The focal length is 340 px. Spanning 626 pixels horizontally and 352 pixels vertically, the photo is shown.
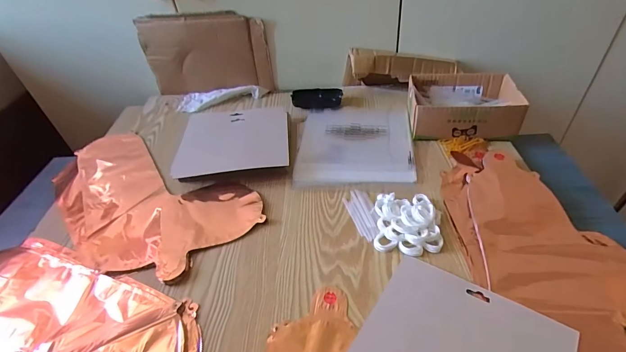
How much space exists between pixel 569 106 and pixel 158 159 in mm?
997

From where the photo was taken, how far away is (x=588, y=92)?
826mm

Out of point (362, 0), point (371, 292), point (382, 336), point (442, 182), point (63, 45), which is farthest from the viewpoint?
point (63, 45)

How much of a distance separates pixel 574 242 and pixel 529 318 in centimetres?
12.4

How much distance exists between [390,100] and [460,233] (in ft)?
1.23

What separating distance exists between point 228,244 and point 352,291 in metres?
0.19

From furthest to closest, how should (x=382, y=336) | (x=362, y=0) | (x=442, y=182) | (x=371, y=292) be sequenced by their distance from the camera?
(x=362, y=0)
(x=442, y=182)
(x=371, y=292)
(x=382, y=336)

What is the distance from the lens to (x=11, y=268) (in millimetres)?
490

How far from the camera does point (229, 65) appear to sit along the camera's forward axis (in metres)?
0.80

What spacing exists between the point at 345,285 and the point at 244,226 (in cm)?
17.4

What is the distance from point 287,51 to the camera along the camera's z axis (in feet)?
2.55

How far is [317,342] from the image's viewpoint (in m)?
0.37

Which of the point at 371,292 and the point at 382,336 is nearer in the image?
the point at 382,336

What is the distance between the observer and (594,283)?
14.73 inches

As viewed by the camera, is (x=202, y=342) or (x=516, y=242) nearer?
(x=202, y=342)

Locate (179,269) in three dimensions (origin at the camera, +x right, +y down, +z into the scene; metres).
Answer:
(-0.180, 0.126, 0.453)

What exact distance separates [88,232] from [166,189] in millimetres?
130

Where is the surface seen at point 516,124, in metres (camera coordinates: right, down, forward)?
(0.350, -0.089, 0.579)

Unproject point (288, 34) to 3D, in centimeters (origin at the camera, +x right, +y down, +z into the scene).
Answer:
(-5.5, -31.8, 75.7)

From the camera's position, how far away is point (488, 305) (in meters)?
0.38

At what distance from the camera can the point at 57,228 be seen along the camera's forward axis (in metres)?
0.59

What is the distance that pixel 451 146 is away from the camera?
0.60 m
